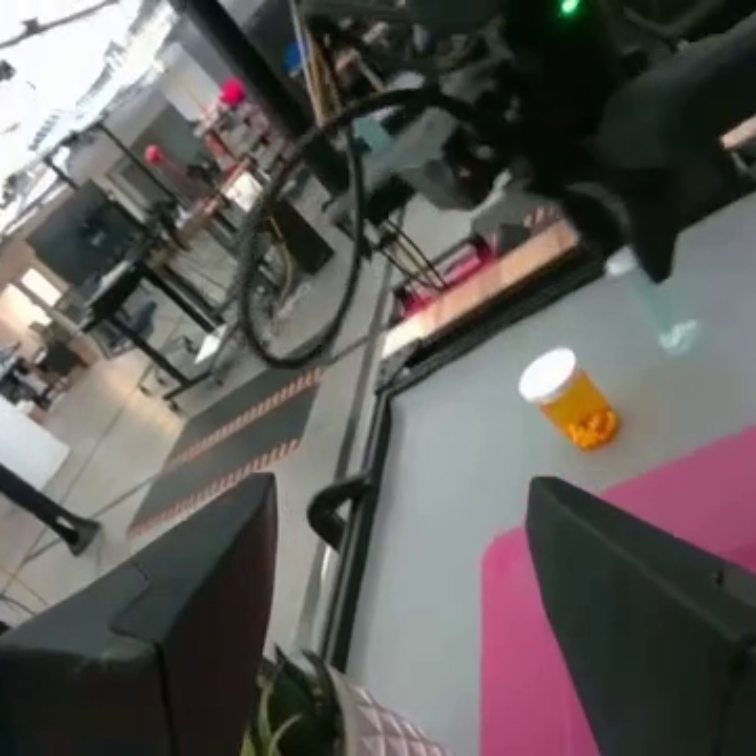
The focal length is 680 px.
The end effector points straight at the tray @ 717,523 after shifting 18.6 cm to the right and 13.6 cm down.
